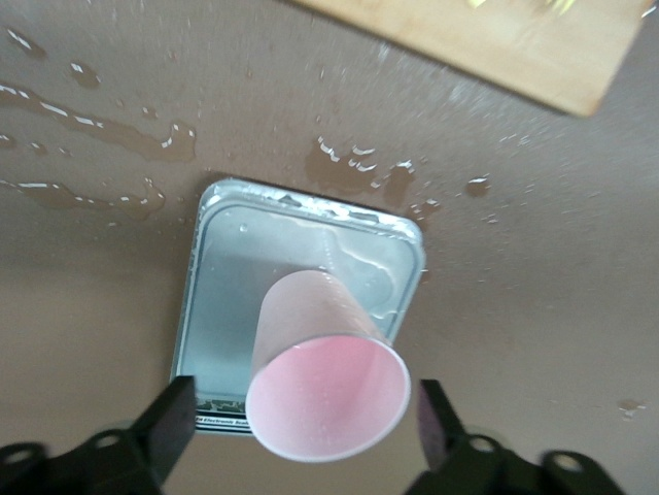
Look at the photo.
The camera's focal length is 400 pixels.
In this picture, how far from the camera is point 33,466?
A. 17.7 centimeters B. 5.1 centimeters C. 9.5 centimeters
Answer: C.
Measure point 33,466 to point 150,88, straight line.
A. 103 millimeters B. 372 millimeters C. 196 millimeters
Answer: C.
